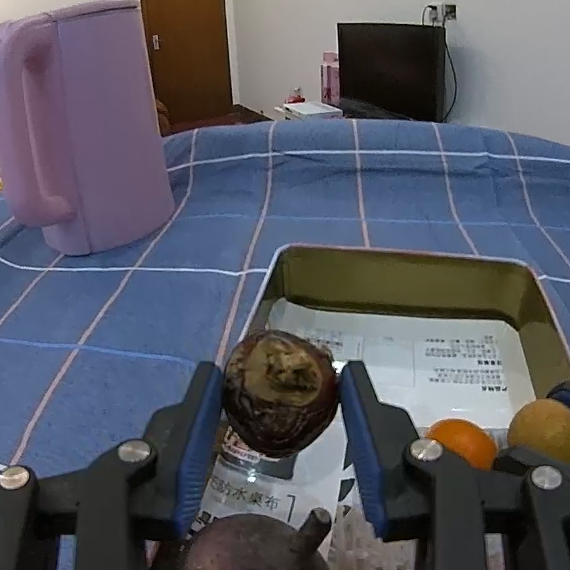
Does dragging the orange near (457, 435) leftward take it away from the middle of the image? Format: JSON
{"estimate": "no"}

To set a block down between the brown round fruit near (546, 426) and the dark fruit near (282, 396) in the image, which side of the dark fruit near (282, 396) should it go on, right or left? Format: JSON
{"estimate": "right"}

Suppose a fan blew on the orange near (457, 435) from the side that faces the centre of the picture. Which way would it get pushed, left or right? Format: JSON
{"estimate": "right"}

Spin the picture a full turn in its own plane. Which side of the brown round fruit near (546, 426) is the dark fruit near (282, 396) on then, right or left? Format: JSON
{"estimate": "left"}

Suppose a sound pulse were emitted from the camera. Which would it hit sooner, the orange near (457, 435) or the brown round fruit near (546, 426)? Format: JSON
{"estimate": "the brown round fruit"}

